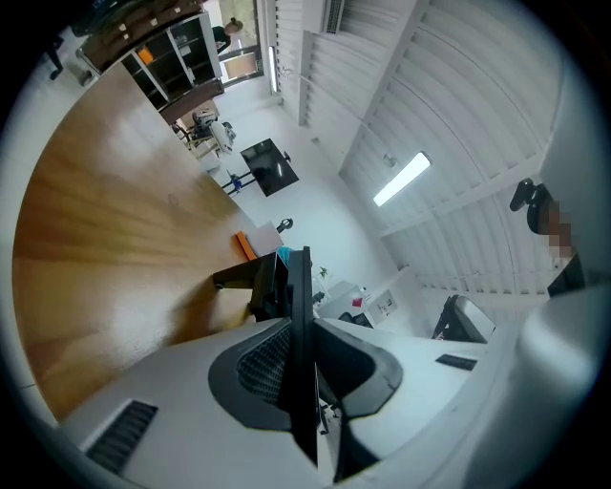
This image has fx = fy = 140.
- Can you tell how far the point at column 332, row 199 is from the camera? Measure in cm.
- 321.1 cm
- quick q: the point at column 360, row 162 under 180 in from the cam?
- Yes
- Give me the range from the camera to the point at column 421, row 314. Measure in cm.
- 272.0 cm
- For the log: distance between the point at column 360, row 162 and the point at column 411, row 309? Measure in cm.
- 344.2 cm
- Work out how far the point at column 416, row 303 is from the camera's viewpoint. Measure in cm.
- 272.8 cm
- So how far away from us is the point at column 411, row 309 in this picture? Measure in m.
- 2.694 m
